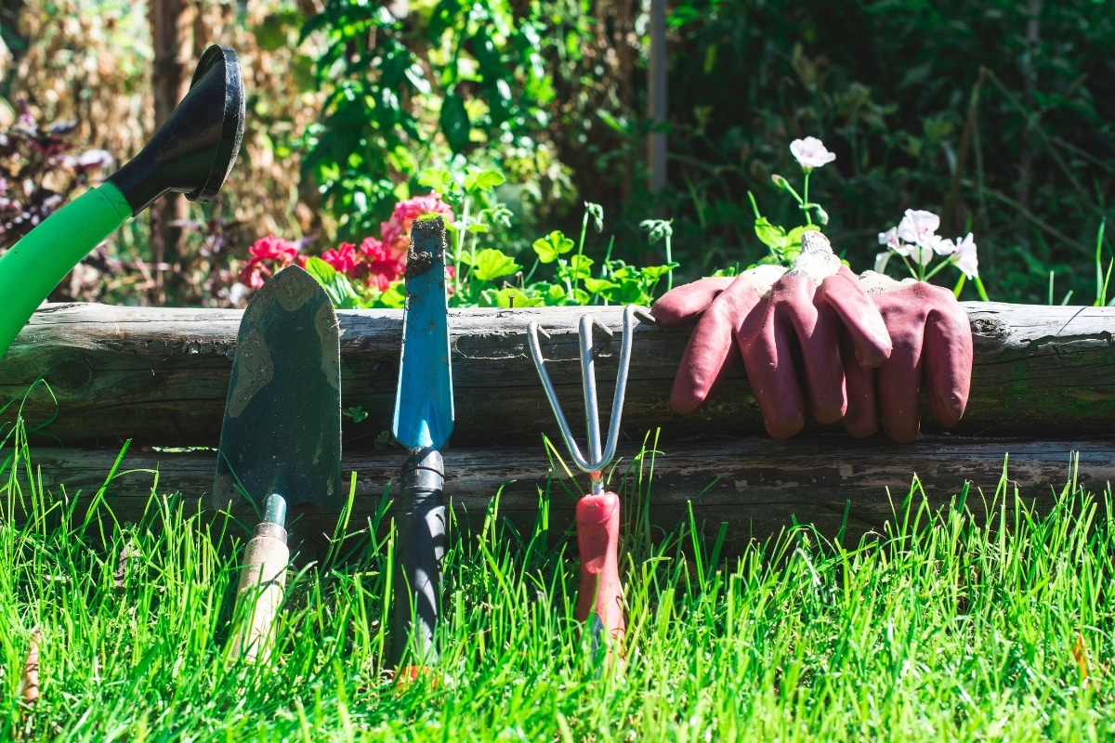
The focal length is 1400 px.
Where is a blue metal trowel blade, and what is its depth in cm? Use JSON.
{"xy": [425, 345], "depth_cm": 102.8}
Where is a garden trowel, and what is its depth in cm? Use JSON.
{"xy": [423, 445], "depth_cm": 99.5}
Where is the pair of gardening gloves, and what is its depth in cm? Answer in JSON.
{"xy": [832, 341], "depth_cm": 100.3}
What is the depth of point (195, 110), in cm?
97.8
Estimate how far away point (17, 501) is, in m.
1.087
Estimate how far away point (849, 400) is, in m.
1.014
